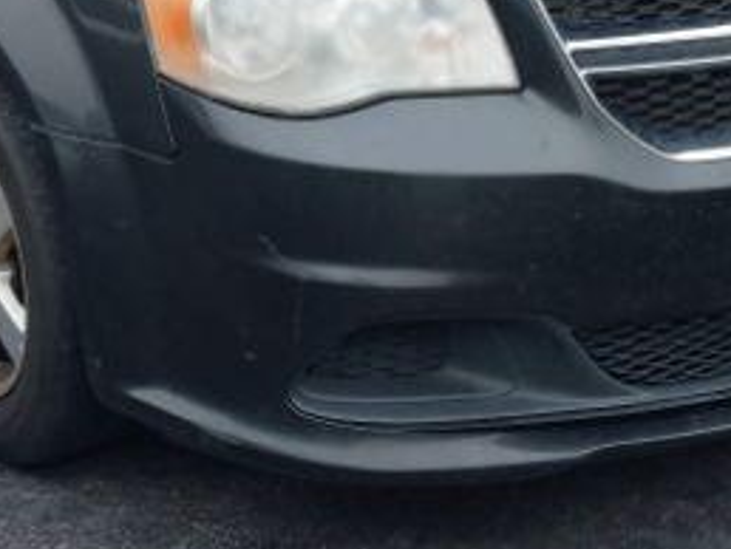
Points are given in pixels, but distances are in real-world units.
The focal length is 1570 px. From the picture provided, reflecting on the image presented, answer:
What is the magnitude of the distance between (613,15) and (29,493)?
48.2 inches

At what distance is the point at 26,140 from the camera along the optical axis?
92.4 inches

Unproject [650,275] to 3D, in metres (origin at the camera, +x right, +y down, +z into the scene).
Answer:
(0.39, 0.00, 2.19)

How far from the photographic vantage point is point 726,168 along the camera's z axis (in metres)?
2.21

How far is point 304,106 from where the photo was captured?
2.07 m

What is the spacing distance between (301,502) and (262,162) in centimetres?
76

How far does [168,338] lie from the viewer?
2224 millimetres

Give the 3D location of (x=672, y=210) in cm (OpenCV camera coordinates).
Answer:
(42, -9, 216)

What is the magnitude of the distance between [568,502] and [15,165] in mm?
1054

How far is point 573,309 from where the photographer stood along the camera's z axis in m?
2.18

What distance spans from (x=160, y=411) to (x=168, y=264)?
0.78 ft

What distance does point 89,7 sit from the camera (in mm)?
2196

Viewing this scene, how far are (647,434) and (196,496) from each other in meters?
0.76

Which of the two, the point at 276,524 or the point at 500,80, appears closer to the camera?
the point at 500,80

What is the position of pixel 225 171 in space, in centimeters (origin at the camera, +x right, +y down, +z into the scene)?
(-19, -14, 207)

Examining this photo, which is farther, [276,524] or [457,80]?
[276,524]

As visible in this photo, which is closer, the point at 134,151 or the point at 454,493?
the point at 134,151

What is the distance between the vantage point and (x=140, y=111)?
2.14m

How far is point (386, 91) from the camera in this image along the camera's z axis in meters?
2.09

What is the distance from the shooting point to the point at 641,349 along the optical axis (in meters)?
2.31

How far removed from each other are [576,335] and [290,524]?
0.61 meters
